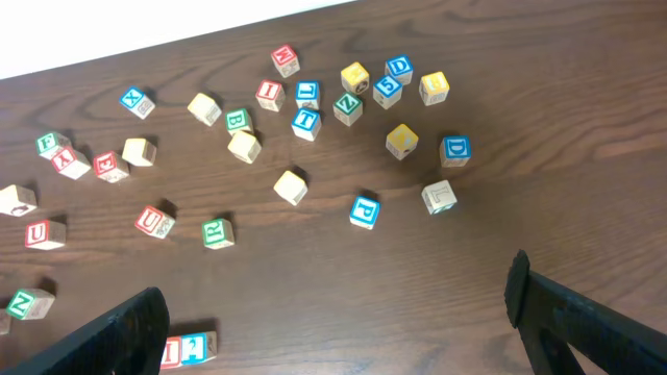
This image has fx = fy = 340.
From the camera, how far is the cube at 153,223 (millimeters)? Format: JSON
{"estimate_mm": 437}
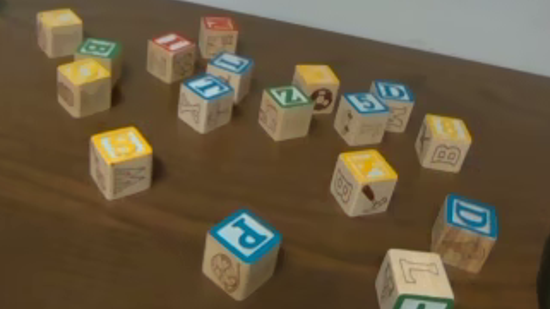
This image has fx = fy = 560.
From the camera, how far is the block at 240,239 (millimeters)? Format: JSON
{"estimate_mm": 296}
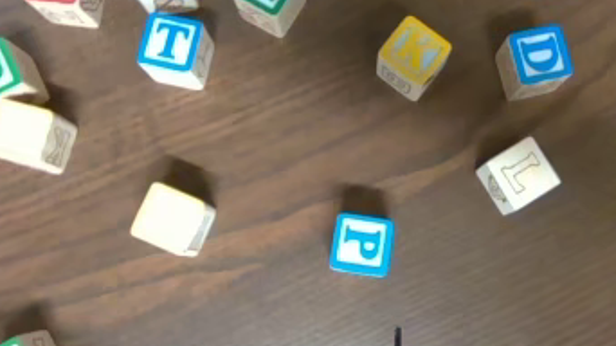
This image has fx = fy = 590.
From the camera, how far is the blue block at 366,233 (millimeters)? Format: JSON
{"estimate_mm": 308}
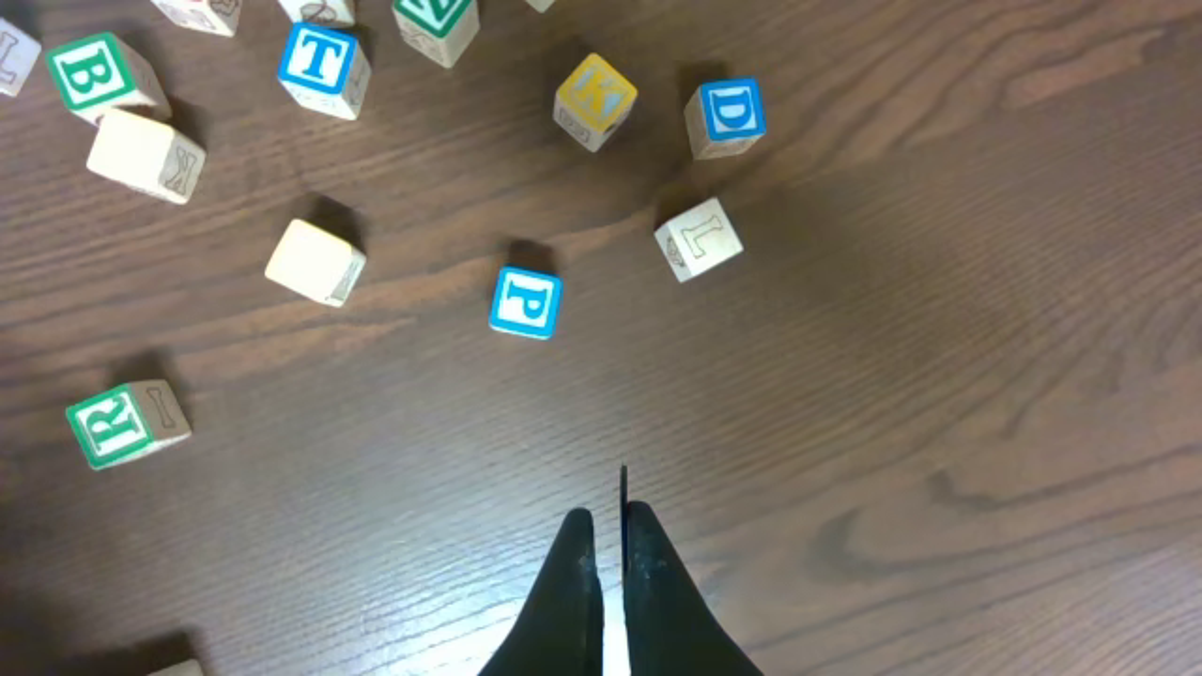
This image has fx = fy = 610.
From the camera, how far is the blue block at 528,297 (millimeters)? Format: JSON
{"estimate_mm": 293}
